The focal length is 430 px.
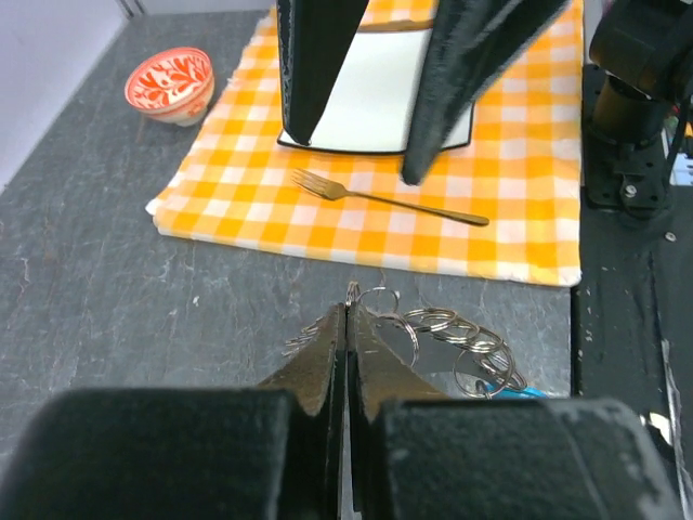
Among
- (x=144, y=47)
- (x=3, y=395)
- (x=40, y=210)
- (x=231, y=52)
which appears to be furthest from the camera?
(x=144, y=47)

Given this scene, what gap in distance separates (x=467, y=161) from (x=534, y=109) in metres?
0.101

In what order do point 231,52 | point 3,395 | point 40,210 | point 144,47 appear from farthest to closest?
point 144,47 > point 231,52 > point 40,210 > point 3,395

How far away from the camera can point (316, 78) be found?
13.6cm

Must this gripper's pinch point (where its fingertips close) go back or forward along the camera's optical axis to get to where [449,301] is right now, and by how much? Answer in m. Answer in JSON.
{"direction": "forward", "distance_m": 0.233}

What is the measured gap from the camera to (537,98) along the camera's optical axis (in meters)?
0.471

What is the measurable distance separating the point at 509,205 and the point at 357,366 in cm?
36.3

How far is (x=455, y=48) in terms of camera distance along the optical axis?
0.104 meters

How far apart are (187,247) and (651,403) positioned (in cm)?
44.7

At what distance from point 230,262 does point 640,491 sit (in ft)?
1.447

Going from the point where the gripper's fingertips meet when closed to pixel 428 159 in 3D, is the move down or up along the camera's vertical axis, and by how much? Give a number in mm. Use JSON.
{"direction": "up", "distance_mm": 48}

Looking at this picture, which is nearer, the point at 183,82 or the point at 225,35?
the point at 183,82

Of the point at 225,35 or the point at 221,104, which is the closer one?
the point at 221,104

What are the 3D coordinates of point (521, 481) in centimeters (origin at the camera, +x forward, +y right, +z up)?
(3.0, 1.2, -1.5)

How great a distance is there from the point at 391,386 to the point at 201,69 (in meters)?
0.584

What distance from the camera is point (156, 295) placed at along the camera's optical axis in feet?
1.445

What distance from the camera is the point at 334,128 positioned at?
488 mm

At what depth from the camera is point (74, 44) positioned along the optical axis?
671 millimetres

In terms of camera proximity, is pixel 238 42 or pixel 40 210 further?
pixel 238 42

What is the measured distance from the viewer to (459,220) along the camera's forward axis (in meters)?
0.417

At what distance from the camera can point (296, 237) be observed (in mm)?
434

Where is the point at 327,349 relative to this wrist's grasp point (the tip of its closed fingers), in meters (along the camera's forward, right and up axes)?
(-0.046, -0.005, -0.003)

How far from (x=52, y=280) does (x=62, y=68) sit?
386mm

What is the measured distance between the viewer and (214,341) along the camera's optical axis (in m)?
0.403

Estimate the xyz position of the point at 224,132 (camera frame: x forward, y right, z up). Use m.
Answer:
(0.536, -0.162, 0.163)

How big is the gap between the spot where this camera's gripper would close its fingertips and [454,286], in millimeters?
257

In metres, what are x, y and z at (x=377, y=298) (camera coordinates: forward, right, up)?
(0.396, 0.023, -0.034)
